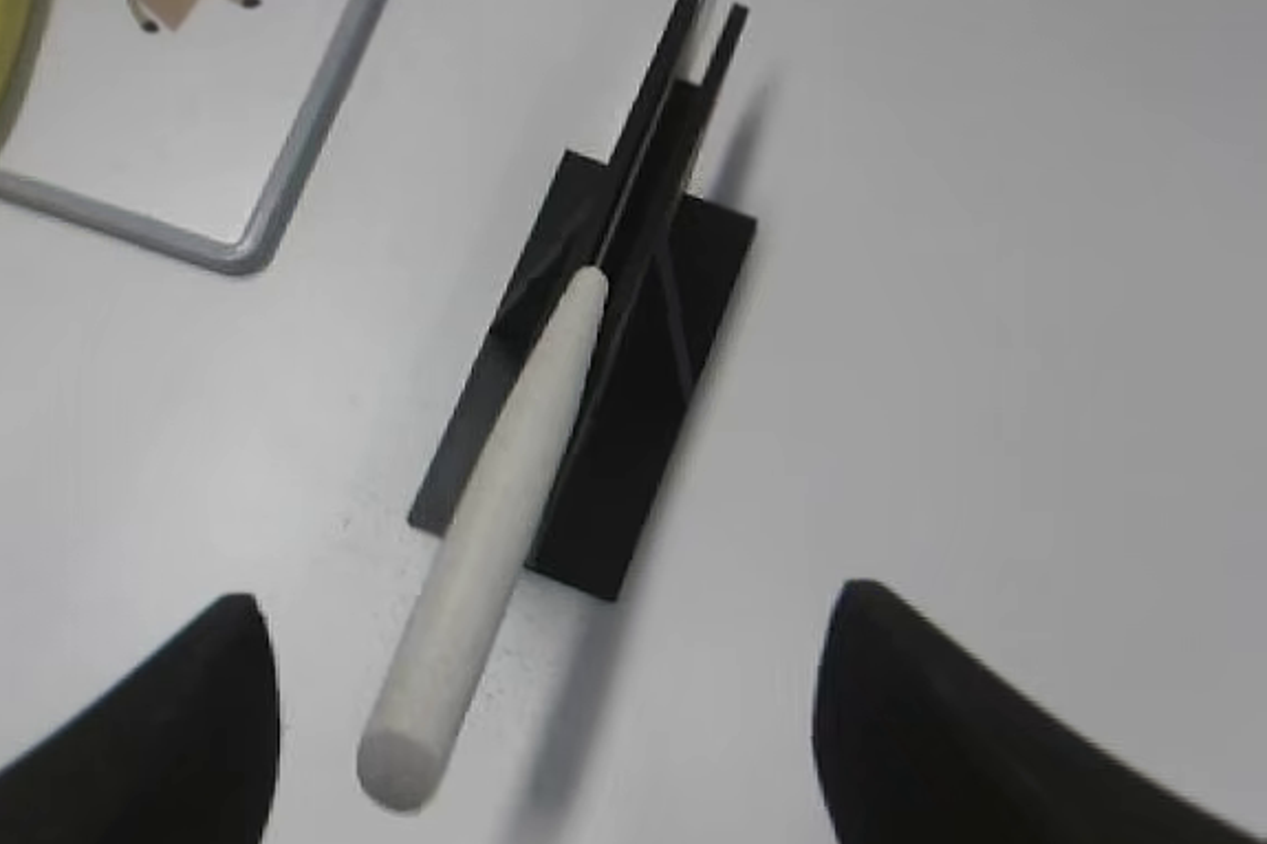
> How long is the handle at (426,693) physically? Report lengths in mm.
approximately 130 millimeters
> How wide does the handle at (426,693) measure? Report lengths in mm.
approximately 17 millimeters
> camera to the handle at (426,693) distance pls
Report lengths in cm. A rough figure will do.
approximately 22 centimeters
